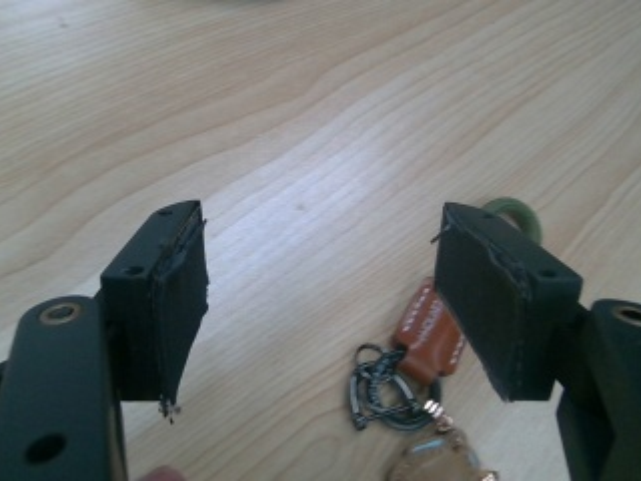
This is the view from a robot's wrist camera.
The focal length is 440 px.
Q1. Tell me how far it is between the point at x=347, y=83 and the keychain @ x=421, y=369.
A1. 14.4 cm.

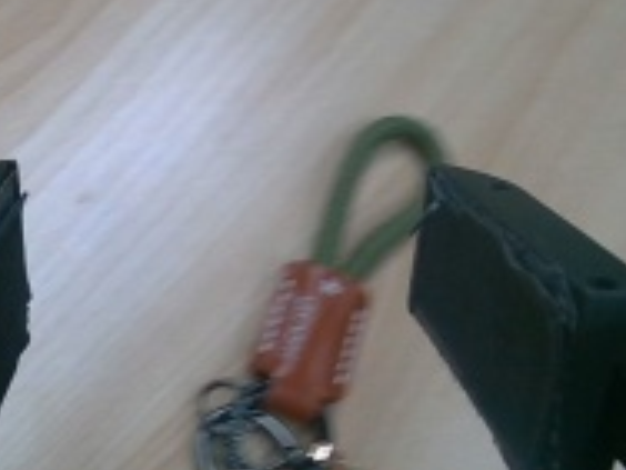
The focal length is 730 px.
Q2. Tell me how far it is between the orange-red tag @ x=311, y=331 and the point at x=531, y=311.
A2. 10.8 cm.

